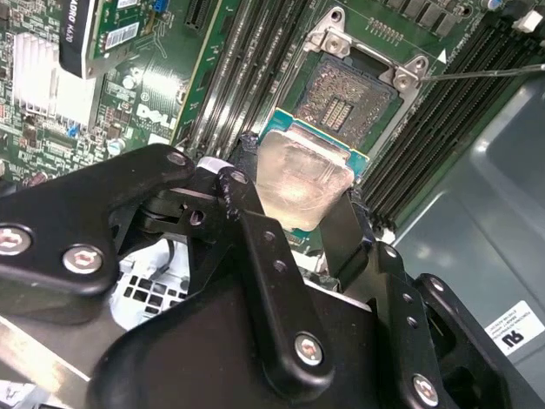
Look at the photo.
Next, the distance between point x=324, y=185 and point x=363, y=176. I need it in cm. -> 9.9
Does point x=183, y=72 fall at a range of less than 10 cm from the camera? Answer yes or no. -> no
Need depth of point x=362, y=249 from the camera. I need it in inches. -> 4.9
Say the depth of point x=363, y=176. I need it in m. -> 0.237
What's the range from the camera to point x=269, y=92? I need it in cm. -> 20.5
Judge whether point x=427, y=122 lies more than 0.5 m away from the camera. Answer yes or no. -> no
